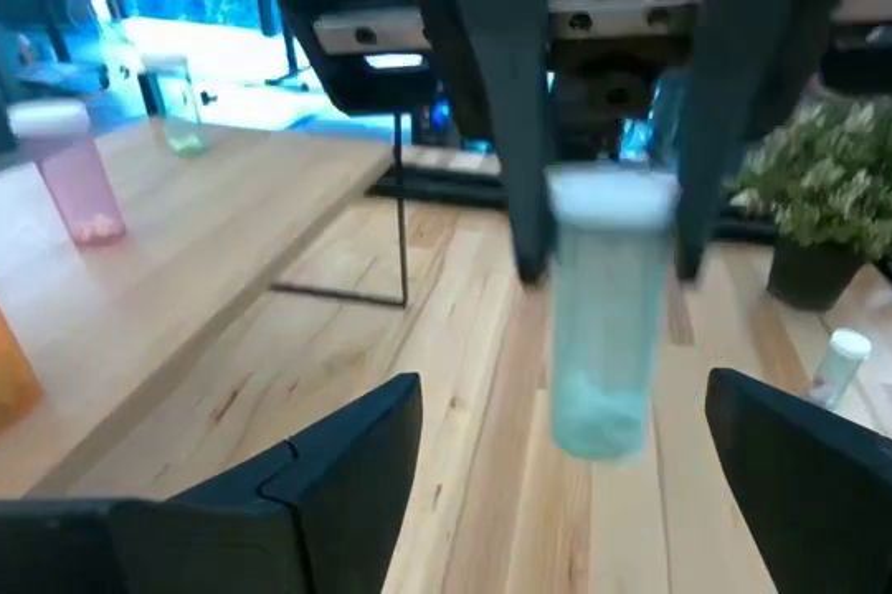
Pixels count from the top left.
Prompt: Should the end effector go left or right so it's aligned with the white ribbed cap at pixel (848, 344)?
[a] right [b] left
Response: [a] right

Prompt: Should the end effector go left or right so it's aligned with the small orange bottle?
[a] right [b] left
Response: [b] left

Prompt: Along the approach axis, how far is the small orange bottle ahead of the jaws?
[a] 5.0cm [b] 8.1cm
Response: [a] 5.0cm

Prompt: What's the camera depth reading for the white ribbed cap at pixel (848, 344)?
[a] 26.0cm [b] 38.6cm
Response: [b] 38.6cm

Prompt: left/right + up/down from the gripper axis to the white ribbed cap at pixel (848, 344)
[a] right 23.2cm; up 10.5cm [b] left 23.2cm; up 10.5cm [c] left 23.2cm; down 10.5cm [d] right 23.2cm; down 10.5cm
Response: [d] right 23.2cm; down 10.5cm

